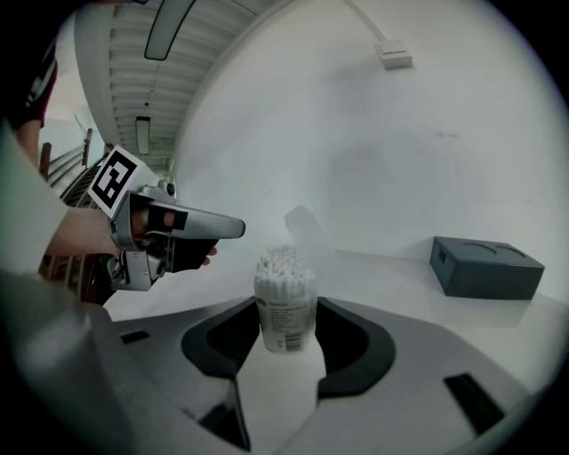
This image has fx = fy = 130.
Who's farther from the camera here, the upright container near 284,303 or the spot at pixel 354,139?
the spot at pixel 354,139
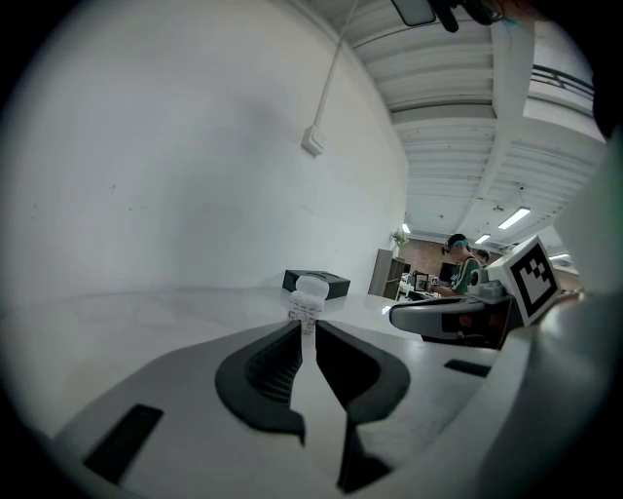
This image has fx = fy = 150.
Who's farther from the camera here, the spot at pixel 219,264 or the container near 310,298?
the spot at pixel 219,264
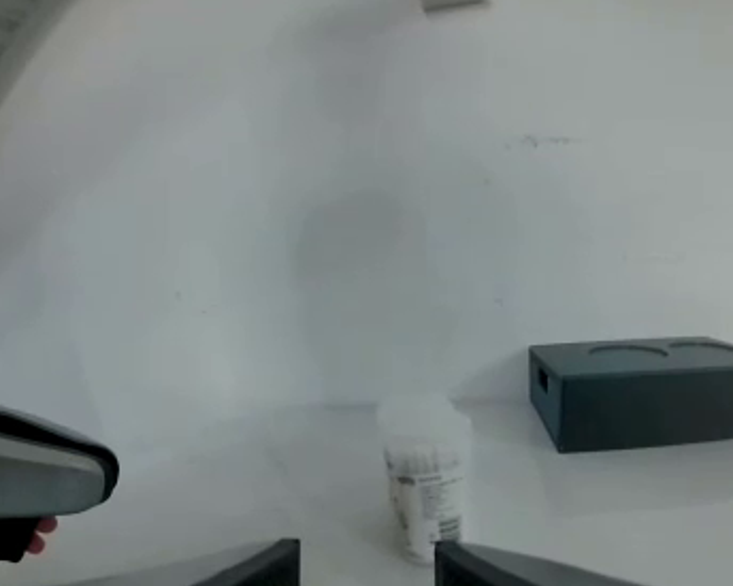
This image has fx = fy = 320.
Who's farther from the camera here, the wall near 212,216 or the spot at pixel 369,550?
the wall near 212,216
